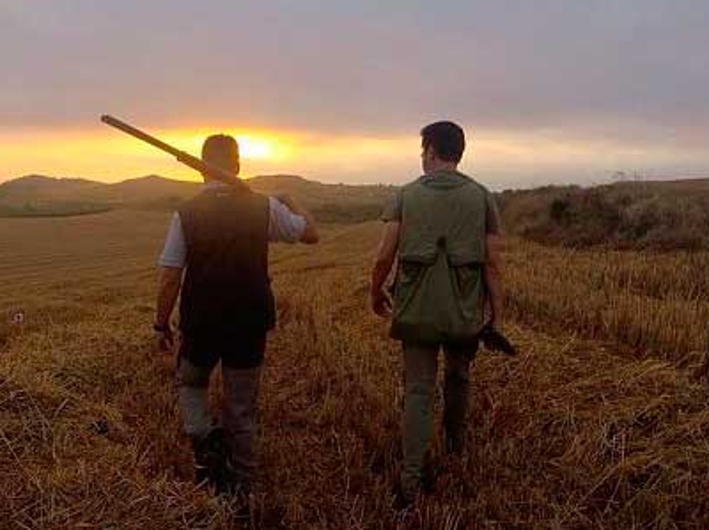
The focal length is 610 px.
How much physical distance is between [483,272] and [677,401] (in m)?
2.45

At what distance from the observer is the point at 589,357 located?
7.21 meters

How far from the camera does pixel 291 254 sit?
22042 mm

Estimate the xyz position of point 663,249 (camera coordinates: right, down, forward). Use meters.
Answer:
(7.12, -0.53, 16.06)

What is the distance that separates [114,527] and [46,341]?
188 inches

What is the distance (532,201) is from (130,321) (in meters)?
19.9

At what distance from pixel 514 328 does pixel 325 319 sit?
2.47 meters

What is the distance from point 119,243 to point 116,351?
27067 millimetres

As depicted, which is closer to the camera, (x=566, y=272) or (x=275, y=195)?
(x=275, y=195)

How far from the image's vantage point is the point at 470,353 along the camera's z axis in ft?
15.5

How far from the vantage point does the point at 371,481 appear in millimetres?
4659

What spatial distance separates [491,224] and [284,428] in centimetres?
253

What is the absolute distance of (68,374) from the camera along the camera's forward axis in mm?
6074

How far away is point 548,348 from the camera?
743 cm

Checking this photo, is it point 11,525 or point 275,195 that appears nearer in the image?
point 11,525

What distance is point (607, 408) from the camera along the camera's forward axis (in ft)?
19.1

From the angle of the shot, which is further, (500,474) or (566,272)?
(566,272)

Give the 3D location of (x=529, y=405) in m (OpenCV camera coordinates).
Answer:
(1.47, 1.19, 6.01)

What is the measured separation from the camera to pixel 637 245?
16774 millimetres

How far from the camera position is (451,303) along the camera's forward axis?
4389 mm

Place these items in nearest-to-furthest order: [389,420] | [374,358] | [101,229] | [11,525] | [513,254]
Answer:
[11,525] < [389,420] < [374,358] < [513,254] < [101,229]

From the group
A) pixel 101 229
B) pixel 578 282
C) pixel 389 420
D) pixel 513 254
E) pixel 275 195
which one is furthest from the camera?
pixel 101 229

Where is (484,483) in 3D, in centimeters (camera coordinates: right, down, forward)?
(83, 145, 469)
